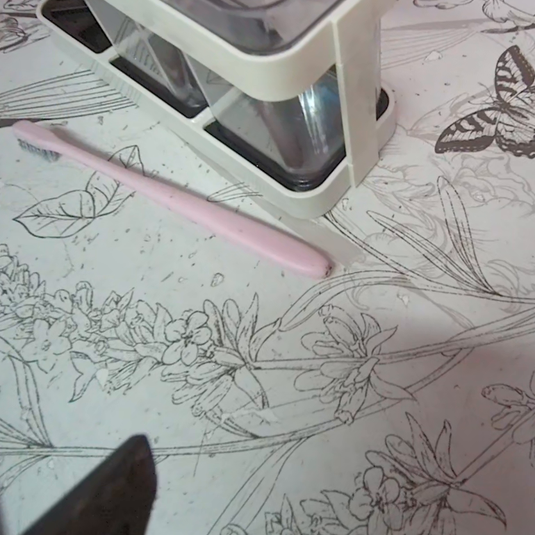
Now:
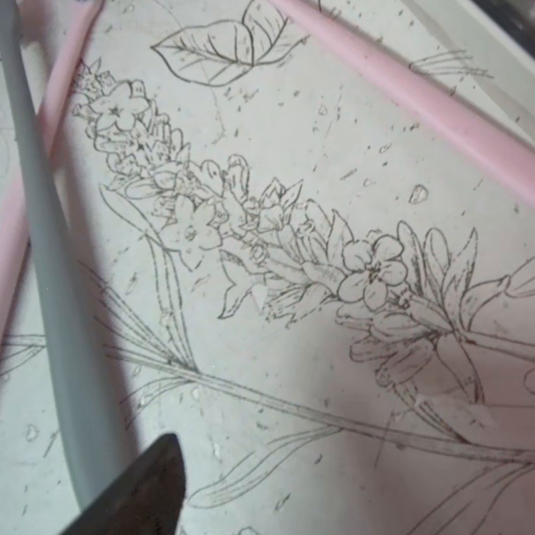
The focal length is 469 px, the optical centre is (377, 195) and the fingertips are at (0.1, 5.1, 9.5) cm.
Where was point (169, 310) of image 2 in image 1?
[28, 406]
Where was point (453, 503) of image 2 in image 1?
[251, 483]
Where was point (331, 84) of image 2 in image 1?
[152, 220]
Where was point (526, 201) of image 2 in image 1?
[288, 268]
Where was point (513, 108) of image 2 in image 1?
[277, 211]
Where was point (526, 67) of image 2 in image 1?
[271, 185]
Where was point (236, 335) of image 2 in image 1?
[84, 410]
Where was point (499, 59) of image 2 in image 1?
[259, 183]
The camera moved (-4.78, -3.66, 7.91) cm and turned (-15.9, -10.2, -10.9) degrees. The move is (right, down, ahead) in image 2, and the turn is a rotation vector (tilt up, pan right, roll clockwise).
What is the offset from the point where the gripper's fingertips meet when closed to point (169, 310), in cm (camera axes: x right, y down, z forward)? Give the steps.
In image 1: (28, 406)
Lens distortion: small, but non-square pixels can throw off triangulation
Estimated depth ≈ 14.9 cm
Right of the camera ≈ -6.6 cm
Down from the camera ≈ 3.4 cm
Offset = (right, down, depth) − fingertips = (-6.6, 3.4, 14.9) − (0.1, 5.1, 9.5) = (-6.7, -1.7, 5.4) cm
Between the fingers? no
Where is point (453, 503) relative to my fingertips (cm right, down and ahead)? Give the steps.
In image 1: (251, 483)
Lens distortion: small
With the camera's turn undone = (251, 483) rotated by (15.9, 10.2, 10.9) degrees = (313, 304)
Disparity in y = 304 − 503 = -199 px
Pixels from centre = 304 − 195 = 109 px
Depth = (focal length × move down − pixels from centre × move ahead) / disparity = (469 × (-3.66) − 109 × 7.91) / (-199) = (-1716.54 − 862.19) / (-199) = -2578.73 / (-199) = 13.0 cm
Right of the camera ≈ 2.1 cm
Down from the camera ≈ 8.0 cm
Offset = (right, down, depth) − fingertips = (2.1, 8.0, 13.0) − (0.1, 5.1, 9.5) = (2.0, 2.9, 3.5) cm
Between the fingers? no
